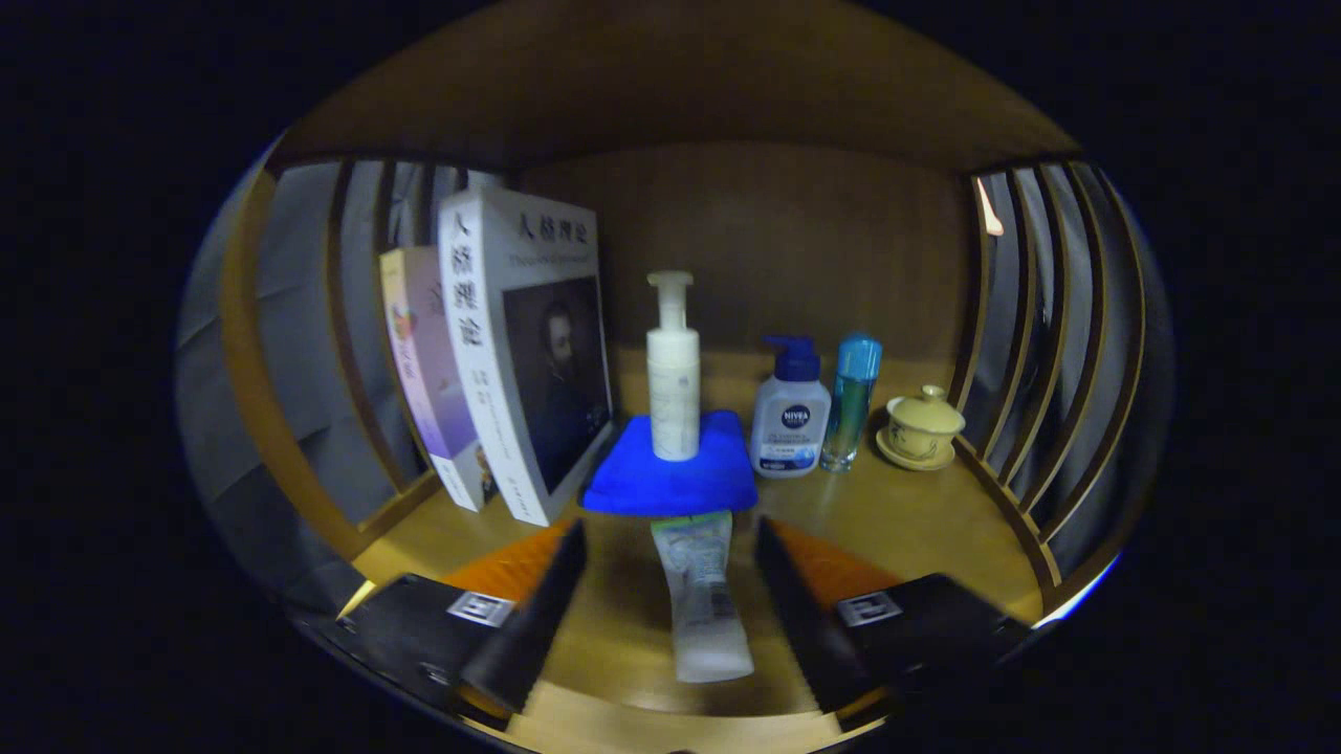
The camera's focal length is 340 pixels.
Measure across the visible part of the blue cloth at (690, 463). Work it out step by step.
Actual span: about 12.5 cm
Edge pixels: (597, 469), (748, 460)
Span in pixels = sqrt((748 - 597)^2 + (469 - 460)^2) = 151 px
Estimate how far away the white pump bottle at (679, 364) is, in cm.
26.2
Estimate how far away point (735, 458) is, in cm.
28.5
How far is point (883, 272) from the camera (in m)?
0.283
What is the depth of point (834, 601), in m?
0.072
